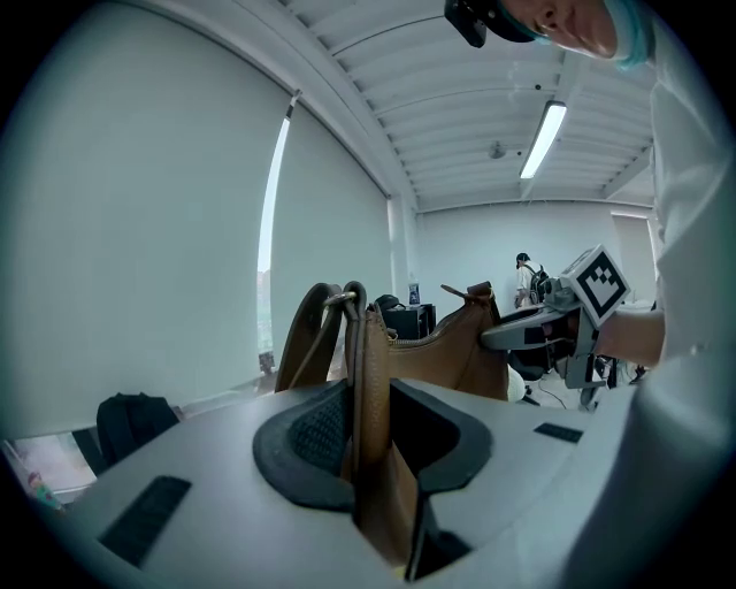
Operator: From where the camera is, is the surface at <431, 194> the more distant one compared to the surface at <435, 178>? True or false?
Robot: true
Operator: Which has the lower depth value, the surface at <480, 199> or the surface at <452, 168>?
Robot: the surface at <452, 168>
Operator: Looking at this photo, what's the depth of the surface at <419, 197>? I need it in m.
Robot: roughly 3.07 m
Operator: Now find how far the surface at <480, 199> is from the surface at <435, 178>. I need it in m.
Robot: roughly 1.04 m
